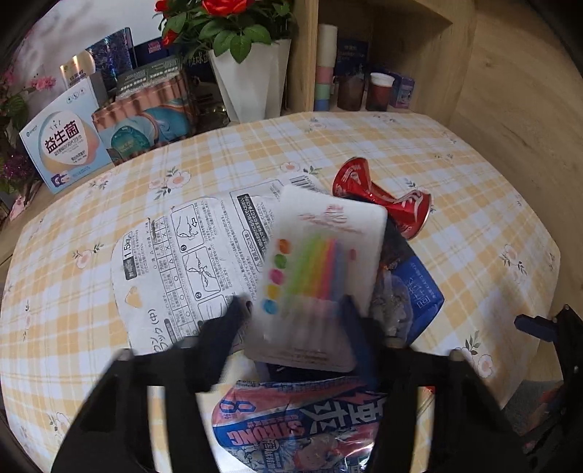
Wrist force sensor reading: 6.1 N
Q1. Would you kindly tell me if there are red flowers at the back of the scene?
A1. Yes, there are.

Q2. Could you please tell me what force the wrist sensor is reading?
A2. The wrist force sensor reads 6.1 N.

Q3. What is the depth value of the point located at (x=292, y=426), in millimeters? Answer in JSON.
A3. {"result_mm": 100}

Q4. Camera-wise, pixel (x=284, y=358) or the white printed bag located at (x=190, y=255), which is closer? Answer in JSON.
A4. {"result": "pixel (x=284, y=358)"}

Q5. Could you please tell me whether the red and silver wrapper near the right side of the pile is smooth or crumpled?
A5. Crumpled

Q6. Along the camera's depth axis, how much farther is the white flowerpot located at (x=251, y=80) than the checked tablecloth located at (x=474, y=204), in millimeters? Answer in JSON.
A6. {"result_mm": 72}

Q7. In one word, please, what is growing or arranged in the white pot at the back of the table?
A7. Flowers

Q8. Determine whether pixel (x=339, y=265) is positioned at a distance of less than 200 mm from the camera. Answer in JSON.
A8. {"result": true}

